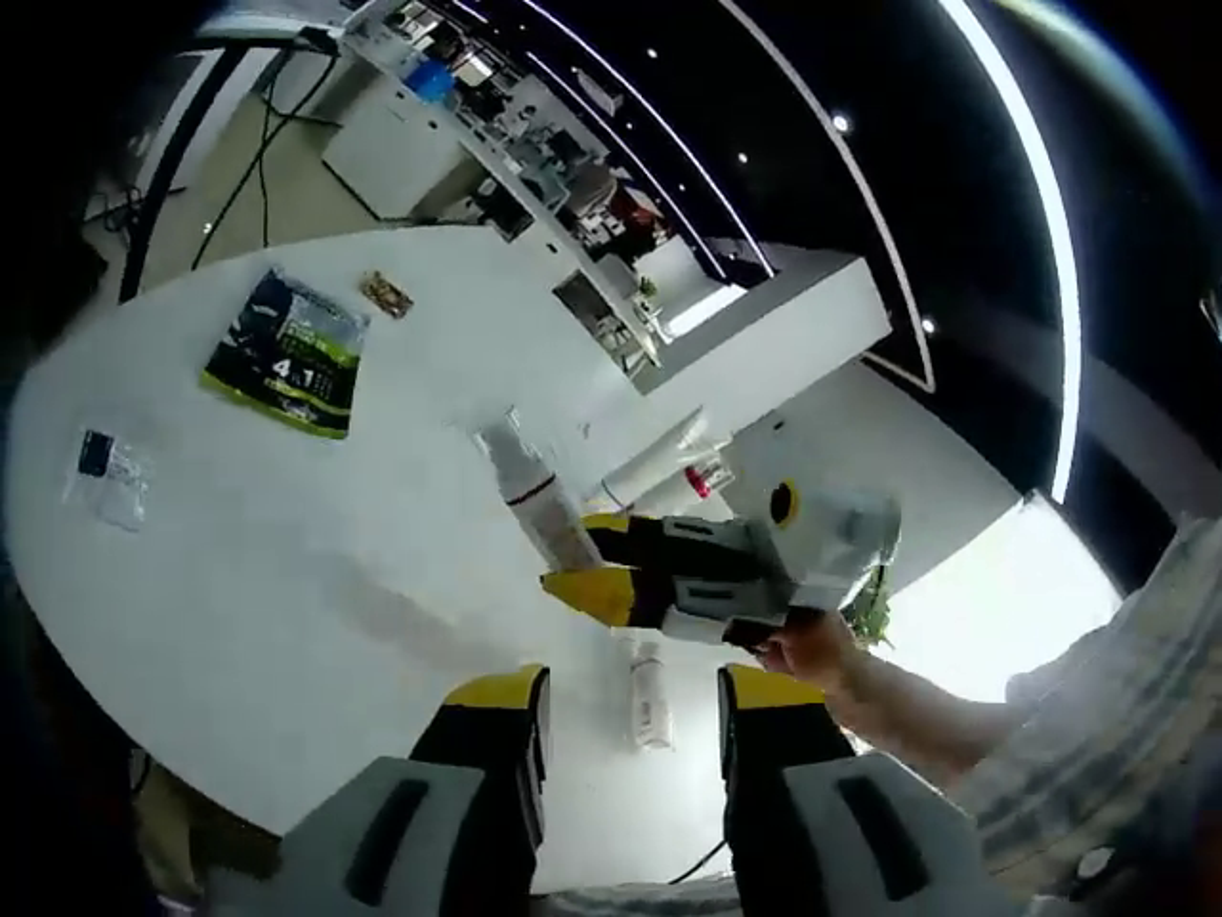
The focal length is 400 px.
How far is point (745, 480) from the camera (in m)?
3.48
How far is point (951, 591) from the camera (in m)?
1.88
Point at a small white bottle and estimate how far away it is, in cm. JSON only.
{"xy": [548, 516], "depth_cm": 19.5}
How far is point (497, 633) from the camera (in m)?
0.25
